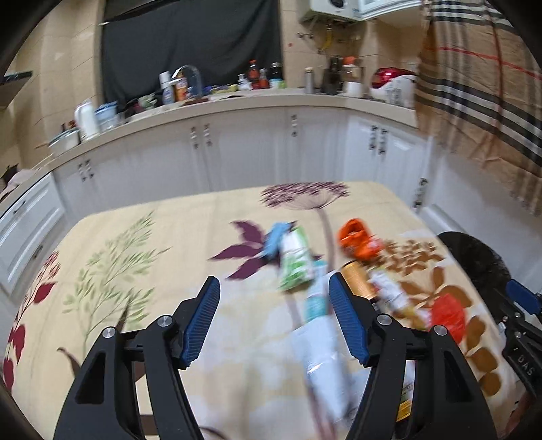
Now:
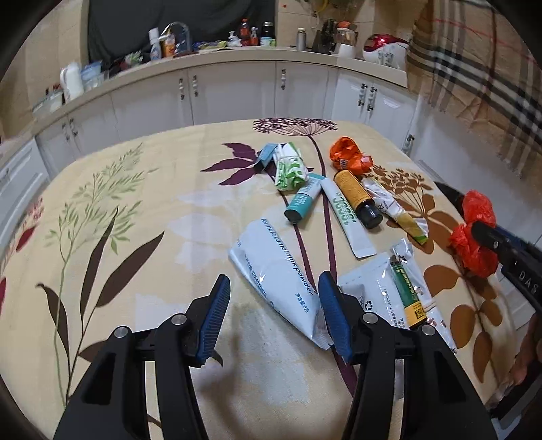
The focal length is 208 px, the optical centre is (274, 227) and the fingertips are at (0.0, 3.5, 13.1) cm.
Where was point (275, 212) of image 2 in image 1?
[282, 315]
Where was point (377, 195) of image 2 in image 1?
[384, 287]
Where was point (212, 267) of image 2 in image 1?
[224, 368]
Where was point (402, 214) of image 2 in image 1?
[406, 308]
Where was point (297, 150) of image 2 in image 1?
[304, 236]
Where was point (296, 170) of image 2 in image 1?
[302, 270]
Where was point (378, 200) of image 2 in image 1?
[384, 294]
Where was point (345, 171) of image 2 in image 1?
[352, 263]
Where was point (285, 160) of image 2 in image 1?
[290, 254]
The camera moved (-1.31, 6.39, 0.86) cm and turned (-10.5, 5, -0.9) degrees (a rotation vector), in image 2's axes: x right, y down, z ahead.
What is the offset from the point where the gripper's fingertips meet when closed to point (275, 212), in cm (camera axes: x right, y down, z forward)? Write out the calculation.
In image 1: (282, 315)
Lens distortion: too large to triangulate
Depth by eye ≈ 20.1 cm
Right of the camera = (x − centre x) × depth / focal length = (275 − 274) × 20.1 / 208 = 0.1 cm
Down from the camera = (y − centre y) × depth / focal length = (212 − 227) × 20.1 / 208 = -1.4 cm
Offset = (right, down, depth) − fingertips = (0.1, -1.4, 20.1) − (0.0, 3.5, 13.1) = (0.1, -4.9, 7.0) cm
If I closed now, would that point be between the fingertips? no
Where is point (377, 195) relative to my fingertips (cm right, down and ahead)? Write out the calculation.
In image 1: (384, 287)
Lens distortion: too large to triangulate
Depth by eye ≈ 20.4 cm
Right of the camera ≈ 11.2 cm
Down from the camera ≈ -3.5 cm
Offset = (right, down, depth) − fingertips = (11.2, -3.5, 20.4) − (0.0, 3.5, 13.1) = (11.2, -7.0, 7.3) cm
If I closed now, would that point be between the fingertips? no
